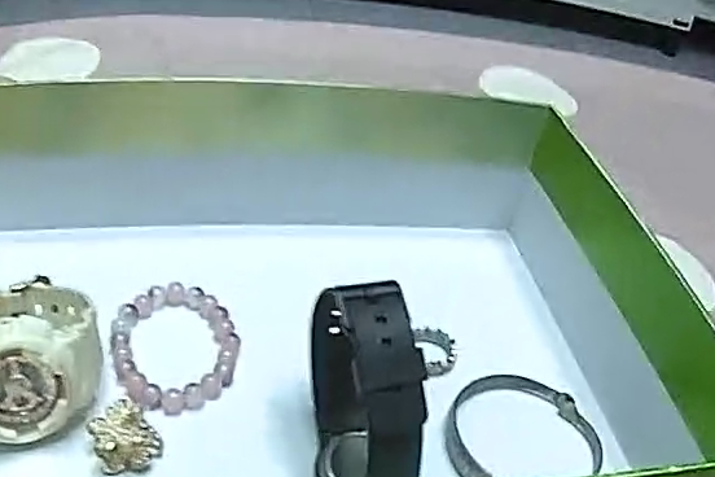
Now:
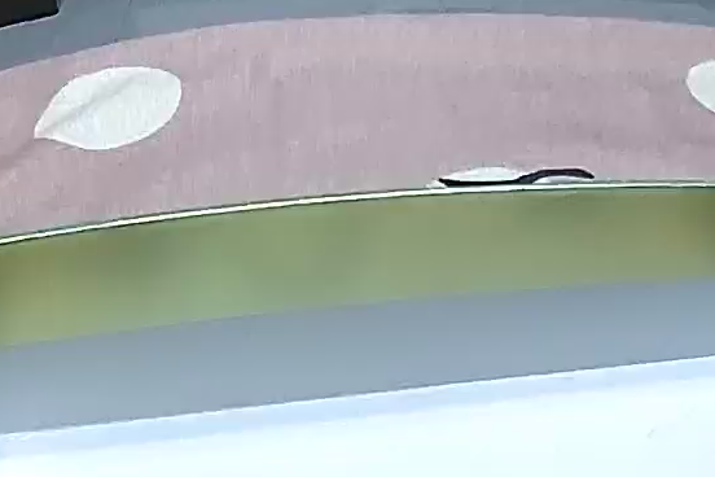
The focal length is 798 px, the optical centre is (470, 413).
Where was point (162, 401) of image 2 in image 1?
[71, 215]
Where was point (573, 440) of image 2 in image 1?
[336, 261]
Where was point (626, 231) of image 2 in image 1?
[373, 119]
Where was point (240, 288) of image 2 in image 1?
[132, 133]
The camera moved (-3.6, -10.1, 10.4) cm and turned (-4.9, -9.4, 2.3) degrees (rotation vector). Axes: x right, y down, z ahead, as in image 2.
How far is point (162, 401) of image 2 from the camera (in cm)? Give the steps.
In image 1: (71, 215)
Lens distortion: too large to triangulate
Depth by eye ~ 21.2 cm
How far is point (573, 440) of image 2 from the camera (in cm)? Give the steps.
In image 1: (336, 261)
Lens distortion: small
Corrected for the turn = (336, 261) rotated by (4.9, 9.4, -2.3) degrees = (459, 195)
Parallax in y = 195 - 440 = -245 px
Pixels from centre = 195 - 413 = -218 px
Depth = (focal length * move down - pixels from centre * move ahead) / parallax = (798 * (-10.1) - (-218) * 10.4) / (-245) = (-8059.8 - (-2267.2)) / (-245) = -5792.6 / (-245) = 23.6 cm
